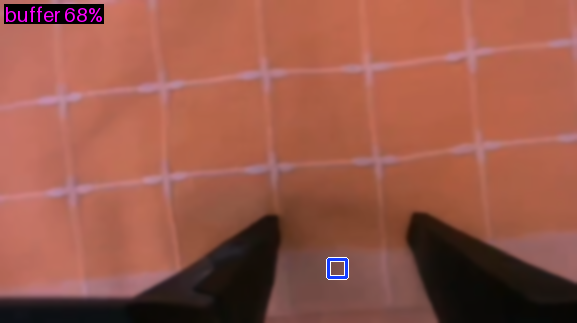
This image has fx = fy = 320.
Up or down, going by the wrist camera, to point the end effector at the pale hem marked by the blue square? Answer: Down.
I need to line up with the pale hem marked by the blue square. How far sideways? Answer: Left by 0.3 cm.
